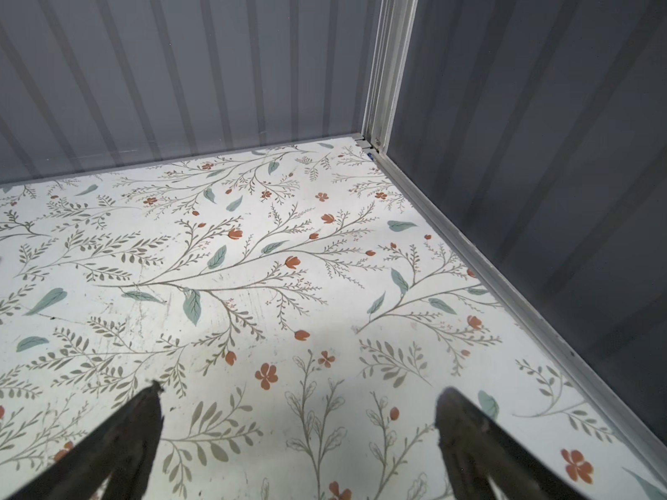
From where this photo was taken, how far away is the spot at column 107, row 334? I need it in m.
0.208 meters.
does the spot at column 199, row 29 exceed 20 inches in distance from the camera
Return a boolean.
False
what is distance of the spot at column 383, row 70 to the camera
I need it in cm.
44.8 centimeters.
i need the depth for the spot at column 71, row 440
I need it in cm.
16.2 centimeters.
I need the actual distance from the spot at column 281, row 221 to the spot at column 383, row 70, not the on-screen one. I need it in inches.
11.8 inches.
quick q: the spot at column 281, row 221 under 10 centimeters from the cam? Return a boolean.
False
